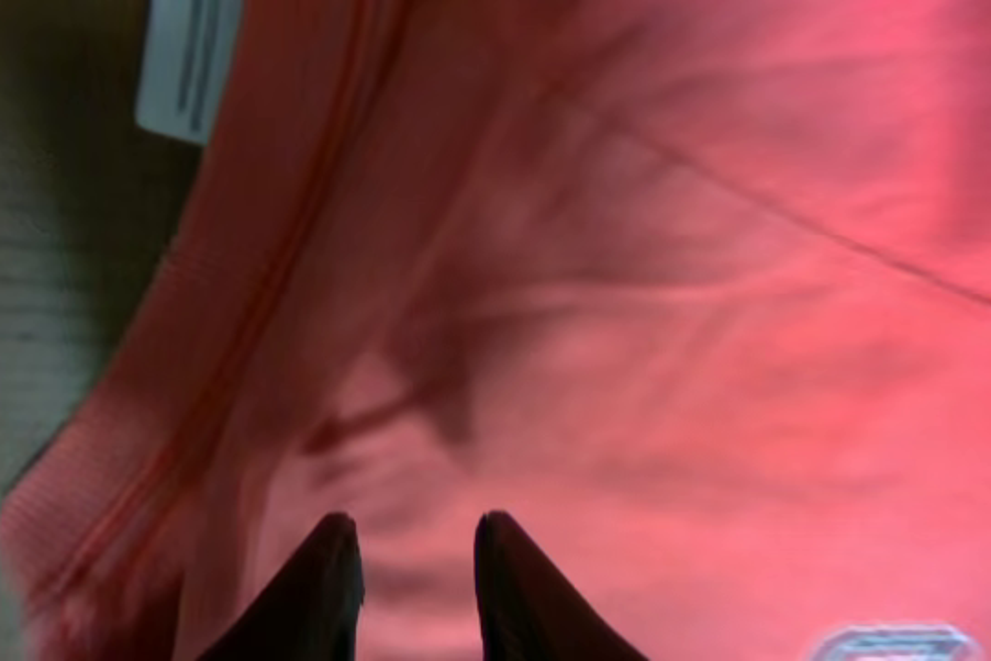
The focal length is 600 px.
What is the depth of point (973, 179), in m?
0.118
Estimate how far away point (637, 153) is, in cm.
10.3
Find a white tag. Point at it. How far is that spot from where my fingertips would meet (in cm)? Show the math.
Where the fingertips would meet: at (411, 542), depth ≈ 9.5 cm
White tag: at (184, 65), depth ≈ 8.4 cm
Forward = object depth - fingertip depth = 8.4 - 9.5 = -1.1 cm
Right of the fingertips ≈ -3.2 cm
Down from the fingertips ≈ -7.2 cm
Total distance = sqrt(forward^2 + right^2 + down^2) = sqrt((-1.1)^2 + (-3.2)^2 + (-7.2)^2) = 8.0 cm
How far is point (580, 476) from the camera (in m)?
0.124
